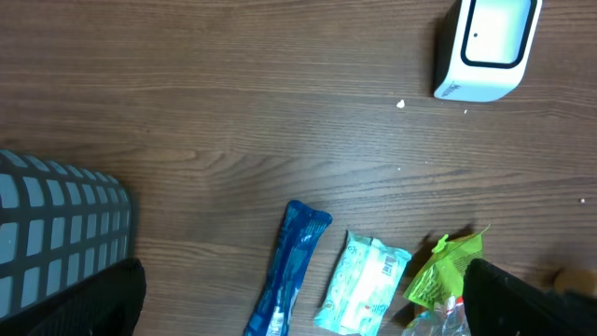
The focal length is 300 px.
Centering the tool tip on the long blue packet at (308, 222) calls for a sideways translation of 1.0 cm to the right.
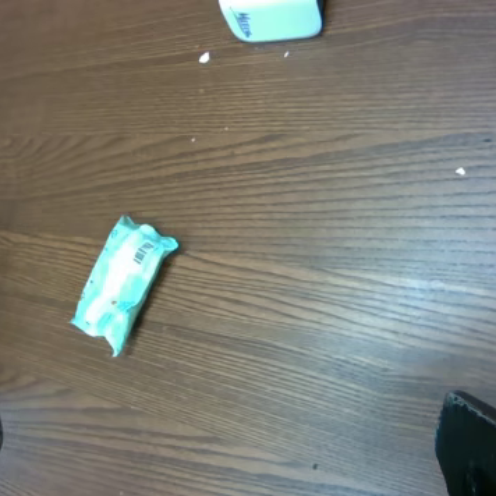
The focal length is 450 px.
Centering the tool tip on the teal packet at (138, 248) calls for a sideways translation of 7.7 cm to the left.
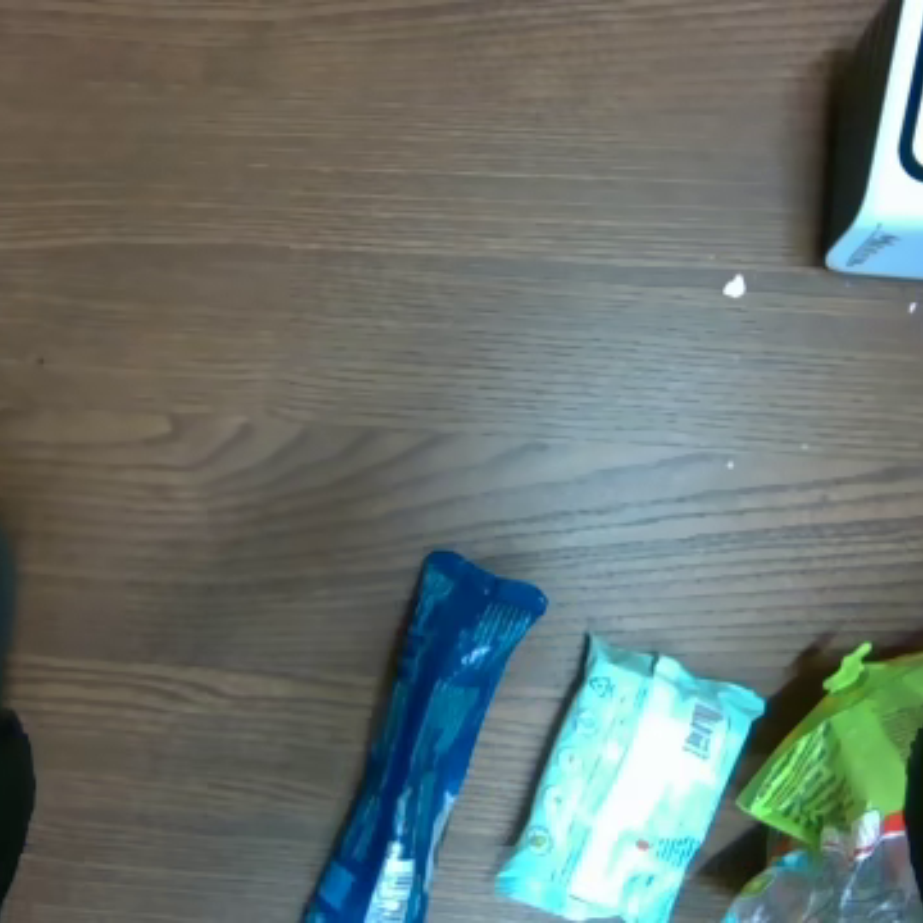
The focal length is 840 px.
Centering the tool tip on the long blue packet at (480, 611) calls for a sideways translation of 1.0 cm to the right.
